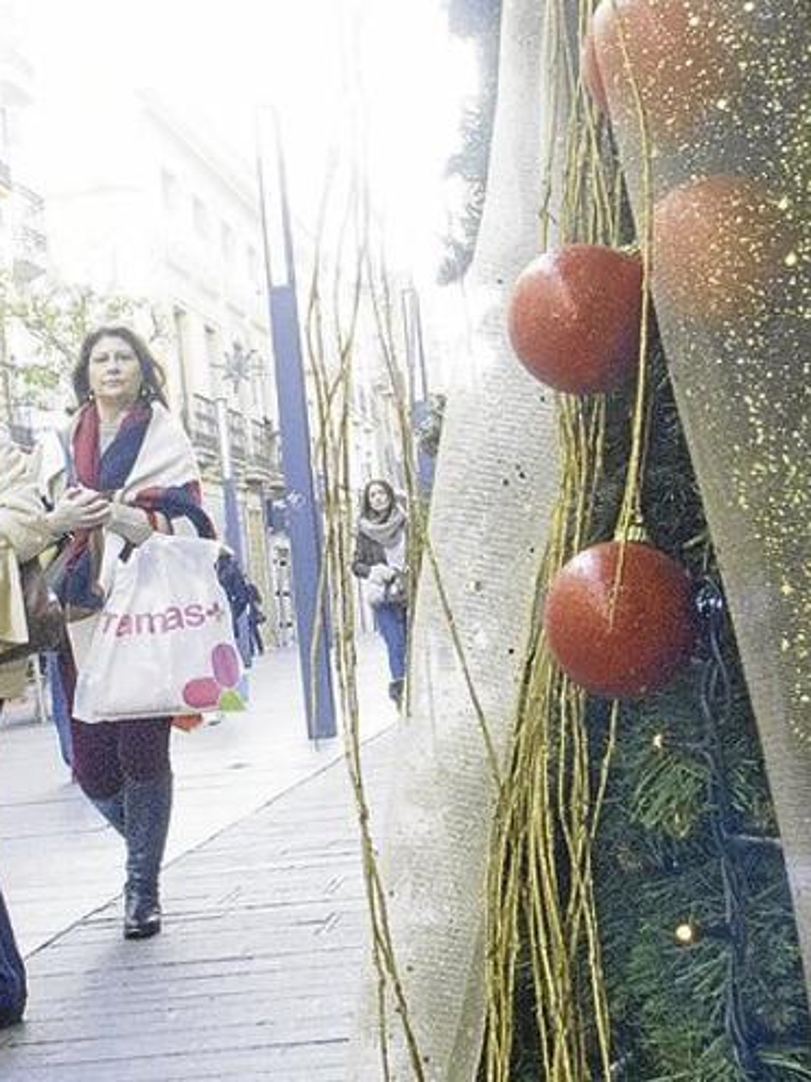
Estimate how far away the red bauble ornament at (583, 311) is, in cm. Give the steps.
Endpoints: (576, 243), (576, 396)
Physical size: about 10.3 cm
Apparent size = 396 - 243 = 153 px
Focal length: about 1550 px
Depth = focal length * physical size / apparent size = 1550 * 10.3 / 153 = 104.3 cm
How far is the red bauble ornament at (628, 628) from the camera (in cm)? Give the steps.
Endpoints: (619, 539), (619, 698)
Physical size: about 10.9 cm
Apparent size = 698 - 539 = 159 px
Depth = focal length * physical size / apparent size = 1550 * 10.9 / 159 = 106.3 cm
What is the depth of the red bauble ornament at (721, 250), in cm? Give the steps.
Endpoints: (715, 175), (714, 326)
Physical size: about 7.3 cm
Apparent size = sqrt((715 - 714)^2 + (326 - 175)^2) = 151 px
Depth = focal length * physical size / apparent size = 1550 * 7.3 / 151 = 74.9 cm
